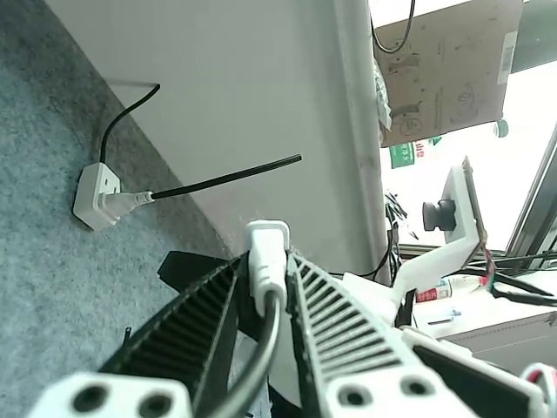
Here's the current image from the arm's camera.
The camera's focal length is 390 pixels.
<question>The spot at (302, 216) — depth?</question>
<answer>26 inches</answer>
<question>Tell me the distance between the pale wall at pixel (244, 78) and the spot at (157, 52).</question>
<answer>4 inches</answer>
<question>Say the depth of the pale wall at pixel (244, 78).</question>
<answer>17 inches</answer>
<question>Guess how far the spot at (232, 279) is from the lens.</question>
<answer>5 inches</answer>
